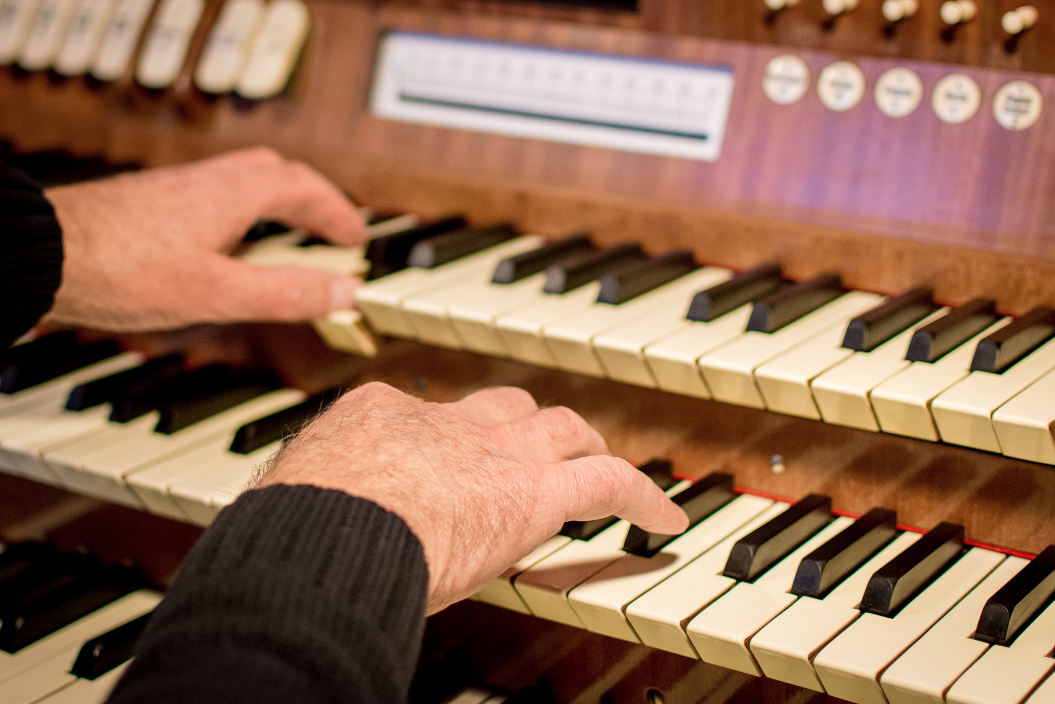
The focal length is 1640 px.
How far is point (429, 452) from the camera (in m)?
0.517
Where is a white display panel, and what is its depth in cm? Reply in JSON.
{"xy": [554, 95], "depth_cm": 71.1}
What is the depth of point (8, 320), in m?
0.660
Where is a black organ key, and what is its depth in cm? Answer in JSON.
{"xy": [214, 399], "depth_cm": 70.0}
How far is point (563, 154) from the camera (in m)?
0.708
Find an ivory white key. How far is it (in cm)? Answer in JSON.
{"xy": [148, 447], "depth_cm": 67.1}
